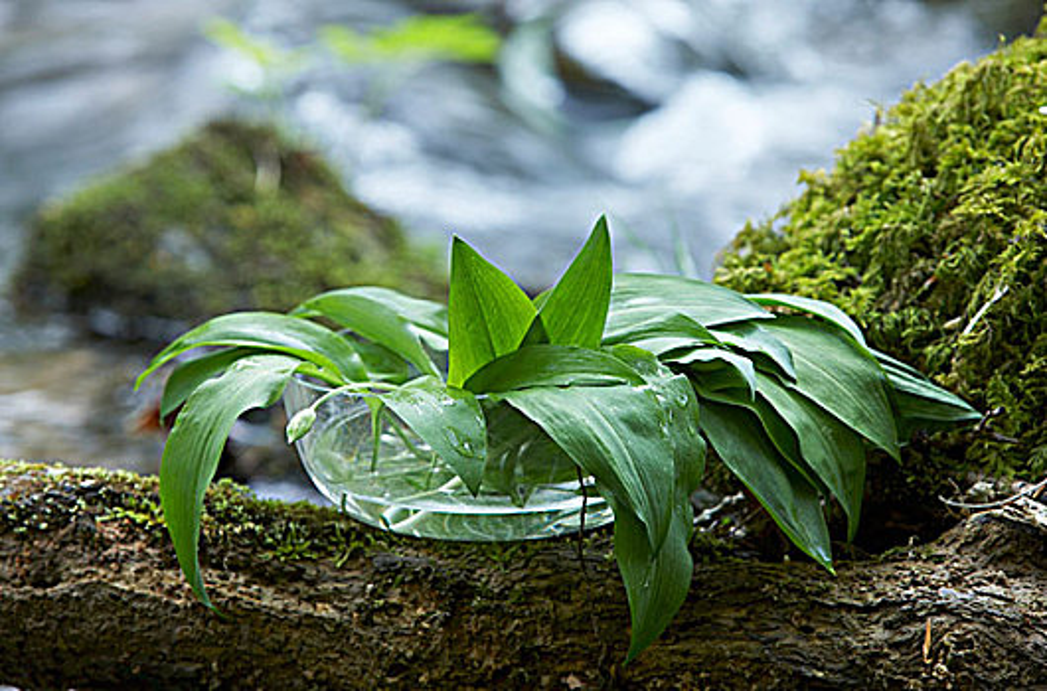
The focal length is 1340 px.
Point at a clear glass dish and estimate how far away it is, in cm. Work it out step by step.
Position in the image: (431, 486)
Endpoints: (297, 443), (609, 518)
Size in the image = √((609 - 297)² + (518 - 443)²) = 321 px
True size ≈ 16.0 cm
Depth = focal length × true size / size in the image = 1340 × 16.0 / 321 = 66.8 cm
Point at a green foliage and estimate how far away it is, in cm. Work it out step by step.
Position in the image: (575, 397)
Endpoints: (149, 374), (972, 415)
Size in the image = √((972 - 149)² + (415 - 374)²) = 824 px
True size ≈ 39.0 cm
Depth = focal length × true size / size in the image = 1340 × 39.0 / 824 = 63.4 cm
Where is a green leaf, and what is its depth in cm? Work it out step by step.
Position in the image: (633, 547)
Endpoints: (633, 658), (672, 374)
Size in the image = √((672 - 633)² + (658 - 374)²) = 287 px
True size ≈ 12.7 cm
Depth = focal length × true size / size in the image = 1340 × 12.7 / 287 = 59.3 cm
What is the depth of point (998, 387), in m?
0.696
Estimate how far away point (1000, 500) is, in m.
0.663
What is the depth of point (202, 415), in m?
0.613
